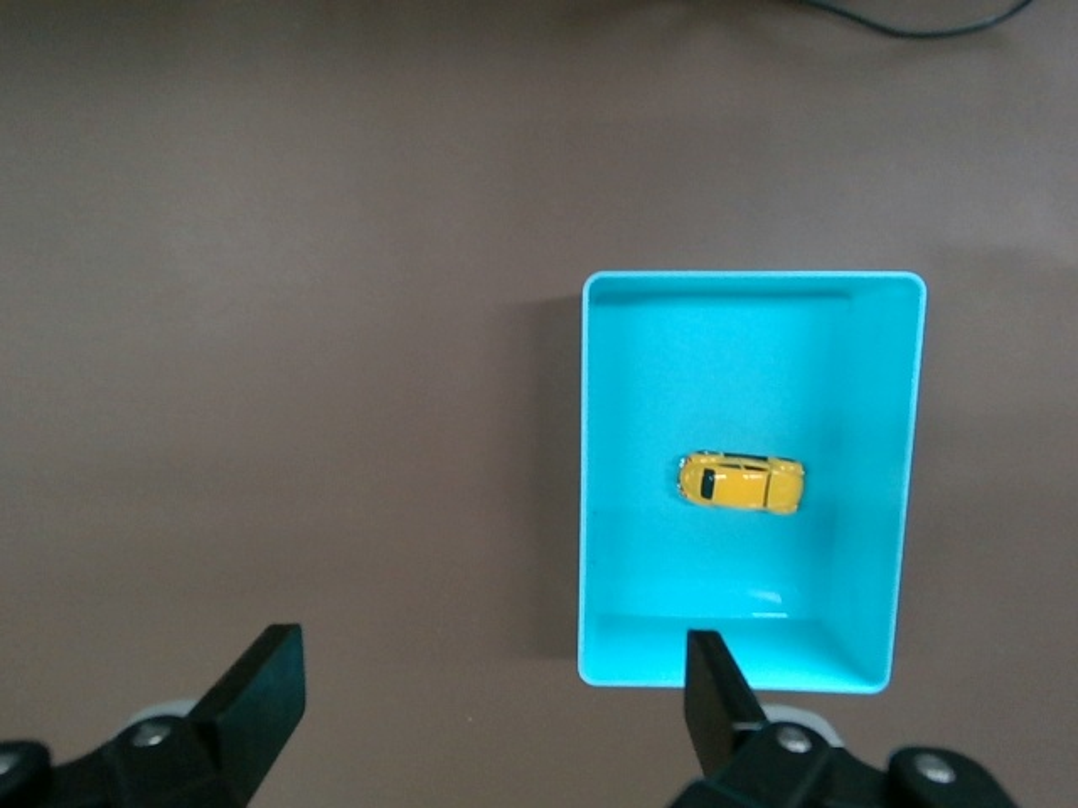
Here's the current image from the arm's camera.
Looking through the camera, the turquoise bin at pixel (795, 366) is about 56 centimetres away.
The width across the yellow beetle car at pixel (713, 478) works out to 5 centimetres.
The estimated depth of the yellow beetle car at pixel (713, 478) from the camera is 55 centimetres.
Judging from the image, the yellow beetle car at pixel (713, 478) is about 10 centimetres long.
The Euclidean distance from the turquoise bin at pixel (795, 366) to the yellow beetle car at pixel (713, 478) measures 12 centimetres.
